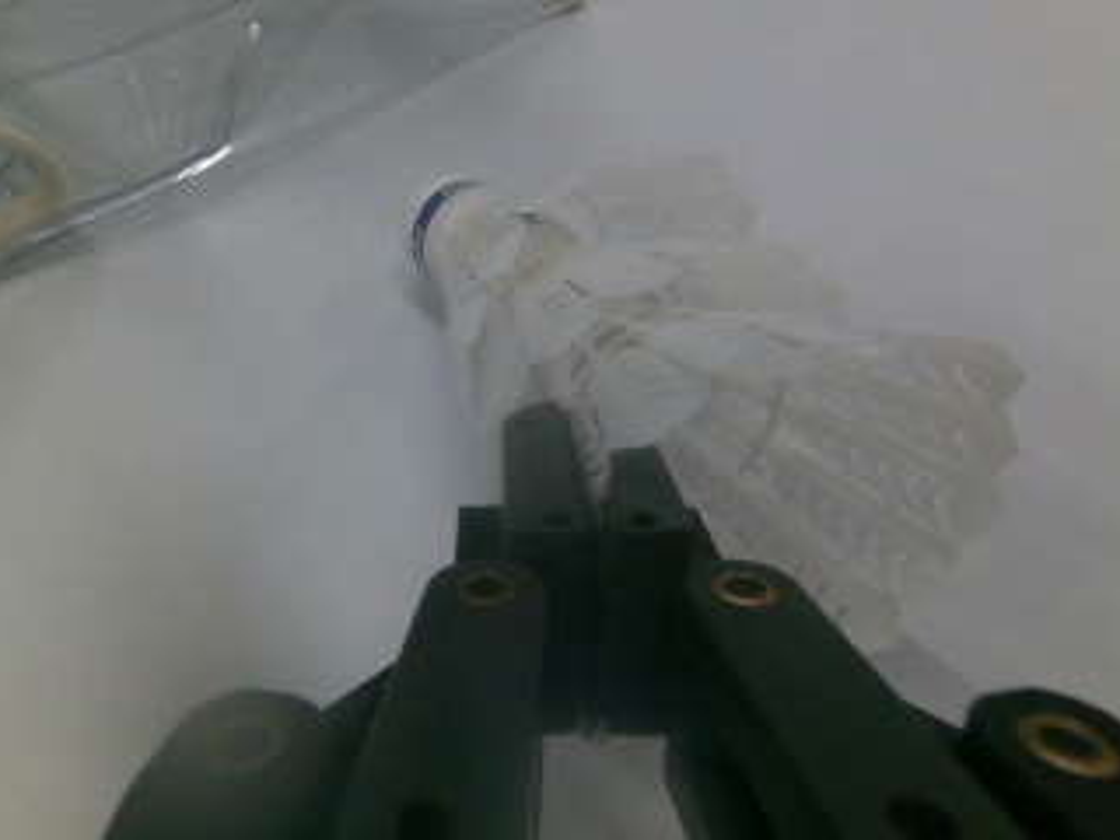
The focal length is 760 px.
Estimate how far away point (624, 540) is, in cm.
7.5
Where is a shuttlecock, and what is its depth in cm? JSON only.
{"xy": [705, 369], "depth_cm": 11.3}
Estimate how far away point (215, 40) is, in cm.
28.7
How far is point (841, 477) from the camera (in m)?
0.113
